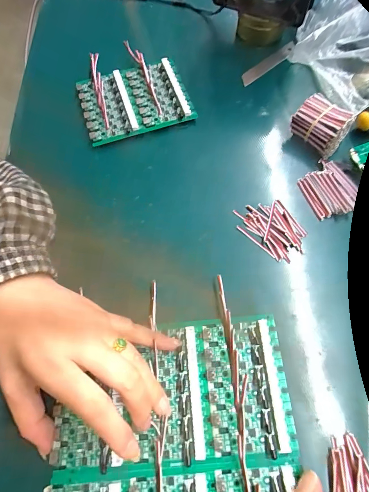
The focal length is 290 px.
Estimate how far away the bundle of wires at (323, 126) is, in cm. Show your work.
Edges: (301, 105), (343, 139)
True size ≈ 5.7 cm
Size in pixels = sqrt((343 - 301)^2 + (139 - 105)^2) = 54 px
Depth = focal length * true size / size in pixels = 290 * 5.7 / 54 = 30.6 cm
